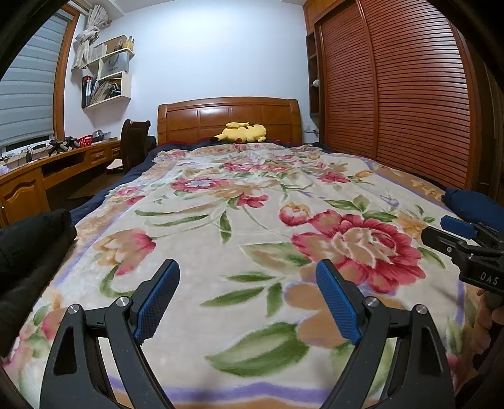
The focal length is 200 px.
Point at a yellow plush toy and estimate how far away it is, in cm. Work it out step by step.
Pixel: (241, 131)
Edge pixels: (221, 132), (266, 132)
Span in pixels = 266 − 221 = 45 px
True span ≈ 38.9 cm
Depth = focal length × true span / span in pixels = 200 × 38.9 / 45 = 172.9 cm
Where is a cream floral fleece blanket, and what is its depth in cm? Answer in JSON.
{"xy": [220, 220], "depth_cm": 42.2}
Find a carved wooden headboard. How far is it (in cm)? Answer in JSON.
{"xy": [228, 118], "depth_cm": 168.9}
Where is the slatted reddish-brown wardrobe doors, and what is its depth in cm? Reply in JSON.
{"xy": [394, 94], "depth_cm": 69.8}
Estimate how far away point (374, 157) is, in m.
1.007
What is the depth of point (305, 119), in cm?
184.4
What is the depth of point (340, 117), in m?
1.281
